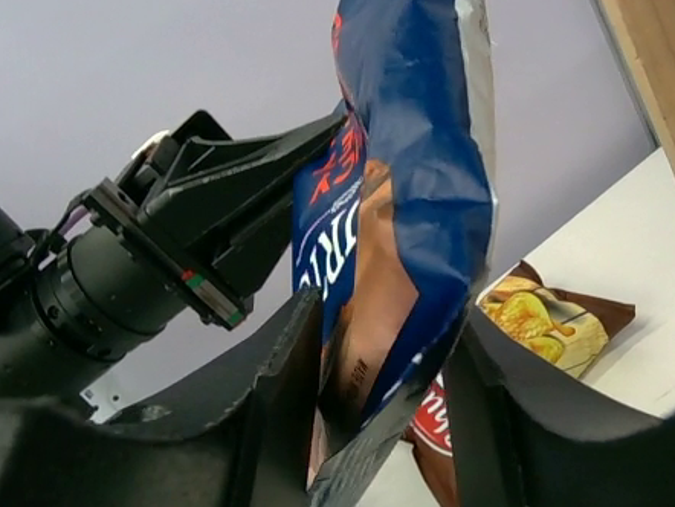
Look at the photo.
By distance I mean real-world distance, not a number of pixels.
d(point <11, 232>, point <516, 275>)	56.7 cm
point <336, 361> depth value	11.9 cm
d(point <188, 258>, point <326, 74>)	57.1 cm
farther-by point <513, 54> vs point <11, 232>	53.9 cm
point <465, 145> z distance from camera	9.5 cm
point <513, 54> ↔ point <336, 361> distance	80.7 cm
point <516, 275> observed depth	71.4 cm
